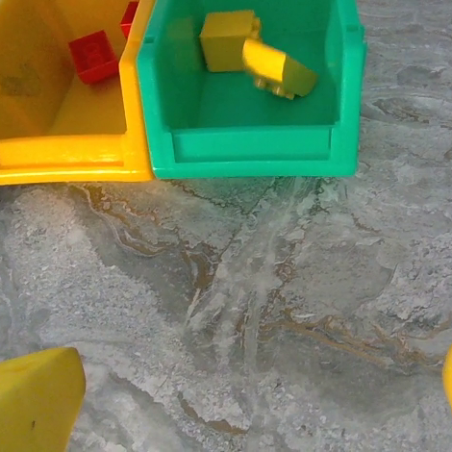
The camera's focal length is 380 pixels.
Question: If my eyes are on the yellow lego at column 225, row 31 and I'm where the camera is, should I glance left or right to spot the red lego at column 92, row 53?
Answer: Left

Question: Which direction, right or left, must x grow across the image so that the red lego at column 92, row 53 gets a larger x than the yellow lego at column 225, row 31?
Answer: Left

